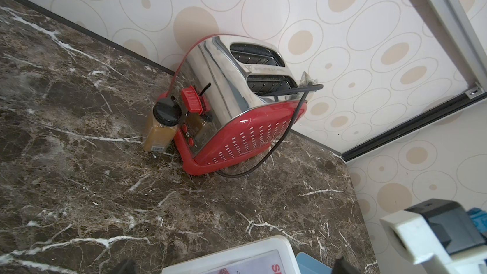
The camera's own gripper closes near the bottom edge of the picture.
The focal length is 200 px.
Fingertips to the small bottle seen at 161,126, what's the distance in inches?
=> Approximately 10.4 in
